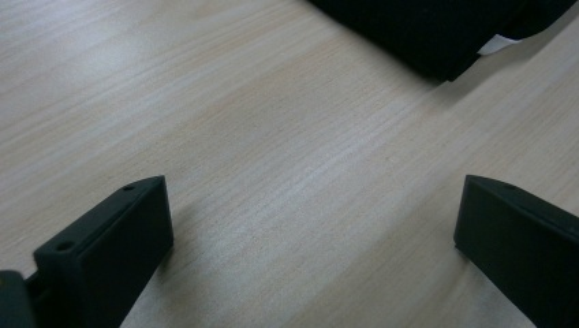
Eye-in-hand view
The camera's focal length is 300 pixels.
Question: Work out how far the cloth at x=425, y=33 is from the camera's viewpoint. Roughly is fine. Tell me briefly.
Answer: Close to 14 centimetres.

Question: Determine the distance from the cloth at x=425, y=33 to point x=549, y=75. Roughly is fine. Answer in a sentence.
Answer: The distance is about 6 centimetres.

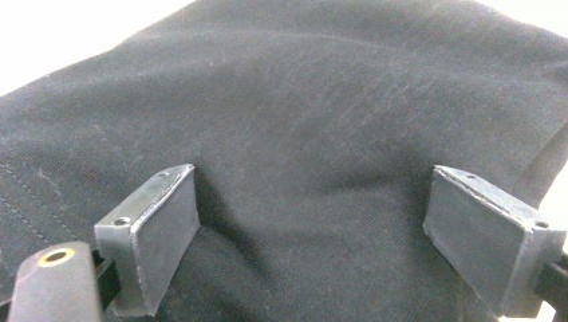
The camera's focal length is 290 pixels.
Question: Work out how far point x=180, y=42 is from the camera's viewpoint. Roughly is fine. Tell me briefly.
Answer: Close to 16 centimetres.

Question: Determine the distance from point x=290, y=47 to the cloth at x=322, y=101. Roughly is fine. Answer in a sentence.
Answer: The distance is about 4 centimetres.

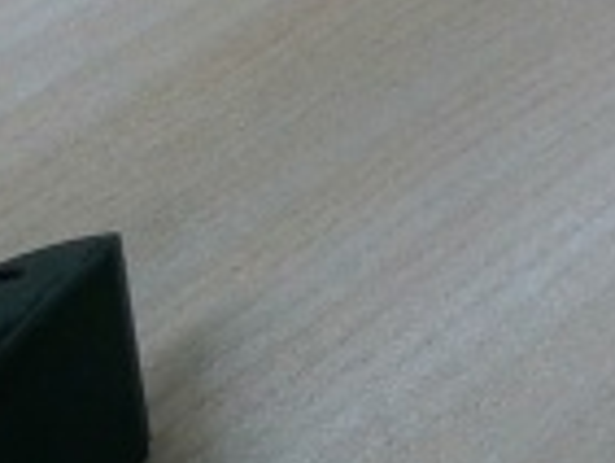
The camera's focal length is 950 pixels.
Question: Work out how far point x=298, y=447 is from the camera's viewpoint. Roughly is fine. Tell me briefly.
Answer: Close to 10 centimetres.

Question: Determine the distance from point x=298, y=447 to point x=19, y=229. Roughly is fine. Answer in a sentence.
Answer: The distance is about 4 centimetres.

